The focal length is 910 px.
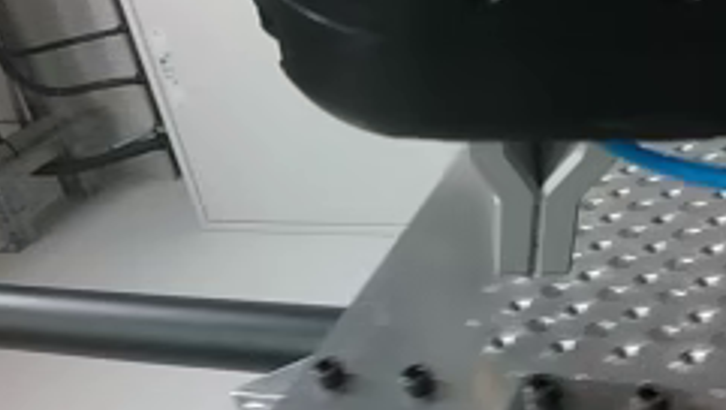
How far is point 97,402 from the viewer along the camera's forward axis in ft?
4.97

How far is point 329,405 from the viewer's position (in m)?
0.28

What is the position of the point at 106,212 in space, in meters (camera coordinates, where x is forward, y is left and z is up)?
(2.087, 0.556, -0.017)

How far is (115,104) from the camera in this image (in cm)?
211.7

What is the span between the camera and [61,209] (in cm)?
216.1

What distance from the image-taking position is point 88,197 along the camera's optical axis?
7.169ft

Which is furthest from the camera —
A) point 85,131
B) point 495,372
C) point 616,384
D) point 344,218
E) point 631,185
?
point 85,131

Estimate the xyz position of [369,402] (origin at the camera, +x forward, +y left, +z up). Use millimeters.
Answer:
(280, -2, -60)

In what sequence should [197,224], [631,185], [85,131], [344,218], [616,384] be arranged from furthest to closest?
[85,131]
[197,224]
[344,218]
[631,185]
[616,384]

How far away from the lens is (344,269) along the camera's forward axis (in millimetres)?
1658

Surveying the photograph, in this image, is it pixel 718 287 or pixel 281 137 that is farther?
pixel 281 137

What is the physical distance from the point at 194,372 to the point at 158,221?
0.55 meters

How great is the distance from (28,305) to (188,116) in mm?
1365

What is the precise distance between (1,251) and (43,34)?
47.2 centimetres

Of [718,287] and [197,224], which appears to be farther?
[197,224]

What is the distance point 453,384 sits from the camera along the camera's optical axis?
279 mm

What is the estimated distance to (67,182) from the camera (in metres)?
2.16

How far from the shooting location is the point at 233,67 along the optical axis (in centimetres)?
167.3

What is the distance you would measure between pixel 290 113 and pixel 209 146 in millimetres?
206

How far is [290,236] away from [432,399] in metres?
1.55

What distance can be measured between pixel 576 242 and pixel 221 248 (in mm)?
1543

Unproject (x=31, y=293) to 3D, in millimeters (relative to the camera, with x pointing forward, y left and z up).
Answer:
(444, 152, -41)

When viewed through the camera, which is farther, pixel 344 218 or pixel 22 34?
pixel 22 34
